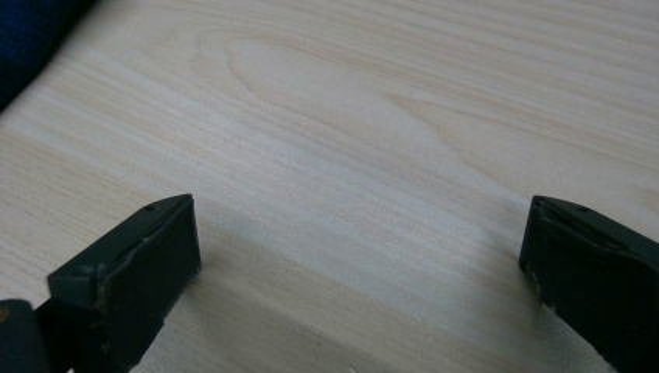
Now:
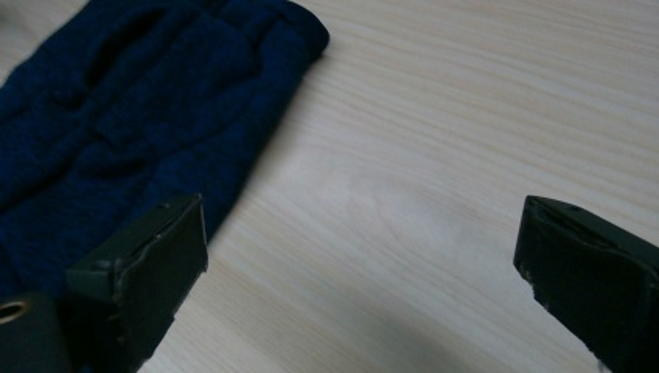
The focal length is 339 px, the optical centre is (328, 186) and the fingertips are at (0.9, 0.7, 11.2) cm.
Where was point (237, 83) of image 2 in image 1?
out of view
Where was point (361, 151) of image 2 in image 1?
[212, 8]
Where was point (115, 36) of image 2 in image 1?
out of view
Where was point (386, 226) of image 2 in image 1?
[236, 76]
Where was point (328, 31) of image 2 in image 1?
out of view
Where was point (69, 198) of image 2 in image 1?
out of view
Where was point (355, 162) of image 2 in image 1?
[204, 19]
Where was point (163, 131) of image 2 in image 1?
out of view
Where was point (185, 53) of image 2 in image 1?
out of view
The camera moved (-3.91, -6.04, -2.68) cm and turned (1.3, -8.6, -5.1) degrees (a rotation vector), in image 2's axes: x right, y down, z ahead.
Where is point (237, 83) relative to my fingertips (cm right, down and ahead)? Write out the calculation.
In image 1: out of view, so can't triangulate
Estimated depth ~ 21.0 cm
Right of the camera = (x - centre x) * depth / focal length = (237 - 328) * 21.0 / 339 = -5.6 cm
Down from the camera = (y - centre y) * depth / focal length = (83 - 186) * 21.0 / 339 = -6.4 cm
Offset = (right, down, depth) - fingertips = (-5.6, -6.4, 21.0) - (0.9, 0.7, 11.2) = (-6.5, -7.1, 9.8) cm
Between the fingers? no
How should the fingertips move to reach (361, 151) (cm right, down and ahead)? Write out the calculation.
In image 1: (212, 8)
Lens distortion: small
Corrected for the turn = (212, 8) rotated by (-1.3, 8.6, 5.1) degrees = (282, 17)
Shift in y = 17 - 151 = -134 px
Pixels from centre = 17 - 186 = -169 px
Depth = (focal length * move down - pixels from centre * move ahead) / shift = (339 * (-6.04) - (-169) * (-2.68)) / (-134) = (-2047.56 - 452.92) / (-134) = -2500.48 / (-134) = 18.7 cm
Right of the camera = (x - centre x) * depth / focal length = (361 - 328) * 18.7 / 339 = 1.8 cm
Down from the camera = (y - centre y) * depth / focal length = (151 - 186) * 18.7 / 339 = -1.9 cm
Offset = (right, down, depth) - fingertips = (1.8, -1.9, 18.7) - (0.9, 0.7, 11.2) = (0.9, -2.6, 7.5) cm
Between the fingers? no
